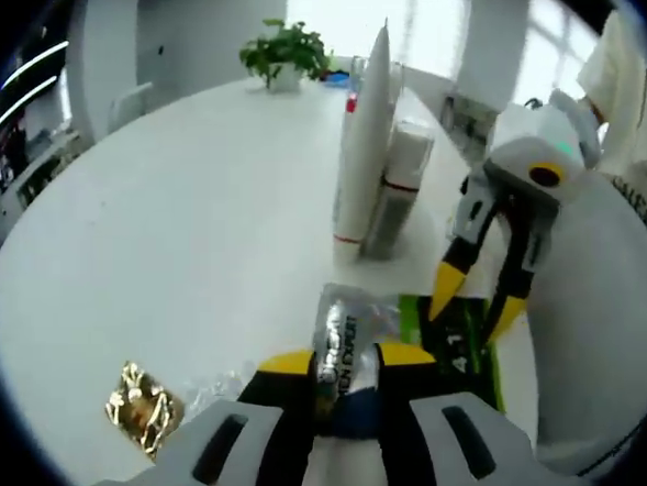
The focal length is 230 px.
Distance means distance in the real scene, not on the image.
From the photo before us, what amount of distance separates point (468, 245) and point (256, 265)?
0.18 m

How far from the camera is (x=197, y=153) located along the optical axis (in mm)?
366

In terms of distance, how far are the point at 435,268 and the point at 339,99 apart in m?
0.77

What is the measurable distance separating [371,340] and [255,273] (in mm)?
111

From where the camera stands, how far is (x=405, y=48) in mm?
1555

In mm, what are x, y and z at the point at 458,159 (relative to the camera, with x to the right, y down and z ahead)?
(293, -181, 426)

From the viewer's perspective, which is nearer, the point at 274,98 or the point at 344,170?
the point at 344,170

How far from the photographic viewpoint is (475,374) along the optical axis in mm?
136

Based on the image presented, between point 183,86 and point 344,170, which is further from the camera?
point 183,86

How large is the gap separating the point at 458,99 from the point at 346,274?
2396 mm

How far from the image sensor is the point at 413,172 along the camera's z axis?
0.490 feet

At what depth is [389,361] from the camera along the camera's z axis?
0.08 metres

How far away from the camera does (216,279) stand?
7.49 inches

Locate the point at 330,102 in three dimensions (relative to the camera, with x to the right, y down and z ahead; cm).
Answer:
(1.6, -46.7, 68.2)

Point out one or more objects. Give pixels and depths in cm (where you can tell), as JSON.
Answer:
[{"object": "round white desk", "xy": [144, 227], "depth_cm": 22.8}, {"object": "potted plant", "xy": [285, 53], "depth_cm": 64.1}, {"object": "tall white tube", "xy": [360, 137], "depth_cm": 12.5}, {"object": "shorter white bottle", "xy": [400, 183], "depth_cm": 15.5}, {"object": "crumpled gold foil wrapper", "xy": [143, 408]}]

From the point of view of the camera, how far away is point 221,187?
28.9 cm

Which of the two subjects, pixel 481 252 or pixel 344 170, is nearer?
pixel 344 170

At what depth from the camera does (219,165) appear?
33.1cm
